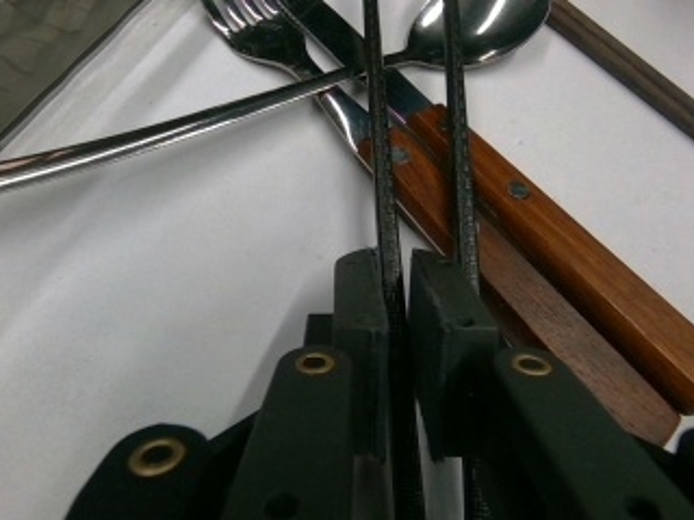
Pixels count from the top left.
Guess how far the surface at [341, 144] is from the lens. approx. 13.8 cm
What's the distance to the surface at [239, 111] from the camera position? approx. 12.8 cm
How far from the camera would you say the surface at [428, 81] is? approx. 15.2 cm
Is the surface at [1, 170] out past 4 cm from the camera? yep
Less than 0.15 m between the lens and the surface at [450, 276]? yep
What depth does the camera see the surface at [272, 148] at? approx. 13.6 cm
